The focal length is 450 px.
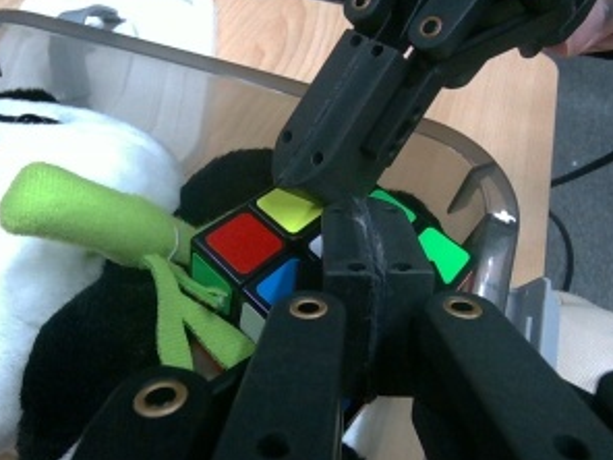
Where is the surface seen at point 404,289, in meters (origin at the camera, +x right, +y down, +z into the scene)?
(0.017, 0.010, 0.080)

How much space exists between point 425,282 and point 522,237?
24.3 centimetres

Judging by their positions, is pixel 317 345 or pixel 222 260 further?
pixel 222 260

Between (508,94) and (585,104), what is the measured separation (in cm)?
120.7

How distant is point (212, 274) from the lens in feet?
0.42

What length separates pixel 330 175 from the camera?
0.10 meters

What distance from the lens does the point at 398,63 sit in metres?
0.11

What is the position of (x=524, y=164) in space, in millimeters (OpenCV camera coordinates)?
(160, -48, 325)

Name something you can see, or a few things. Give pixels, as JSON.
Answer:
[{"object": "clear bin", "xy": [489, 231]}]

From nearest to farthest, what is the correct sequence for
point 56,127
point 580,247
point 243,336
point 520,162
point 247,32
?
point 243,336 → point 56,127 → point 520,162 → point 247,32 → point 580,247

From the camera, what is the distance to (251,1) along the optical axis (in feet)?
1.41

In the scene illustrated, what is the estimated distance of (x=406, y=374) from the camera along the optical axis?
0.08 meters

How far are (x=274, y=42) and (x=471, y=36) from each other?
0.32 metres

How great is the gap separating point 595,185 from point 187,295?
131.5cm

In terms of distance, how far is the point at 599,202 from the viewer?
1.14 meters

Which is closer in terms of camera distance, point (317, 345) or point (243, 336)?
point (317, 345)

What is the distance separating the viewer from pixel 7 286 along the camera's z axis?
0.456 feet

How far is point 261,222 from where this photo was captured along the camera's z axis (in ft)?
0.41
